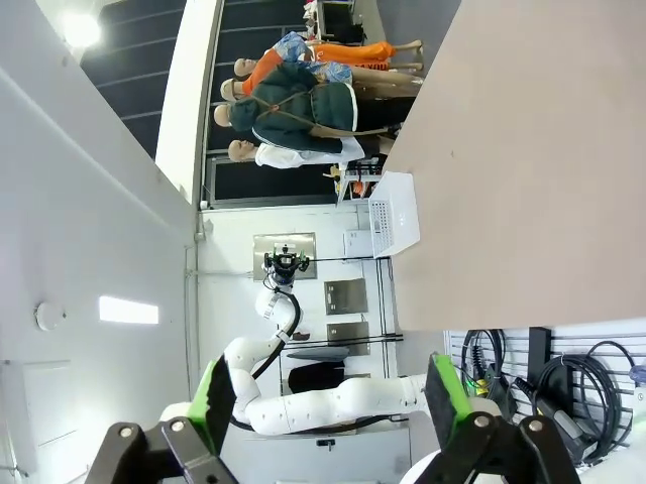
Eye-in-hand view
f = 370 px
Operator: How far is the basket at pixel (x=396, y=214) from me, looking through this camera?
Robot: 1052mm
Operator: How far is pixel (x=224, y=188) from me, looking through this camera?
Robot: 4463mm
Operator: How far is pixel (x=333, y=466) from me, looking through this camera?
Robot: 3662mm
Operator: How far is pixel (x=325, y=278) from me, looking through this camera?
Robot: 4204mm
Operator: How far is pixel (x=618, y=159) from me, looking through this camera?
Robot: 287mm
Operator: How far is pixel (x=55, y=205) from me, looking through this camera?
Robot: 1622mm
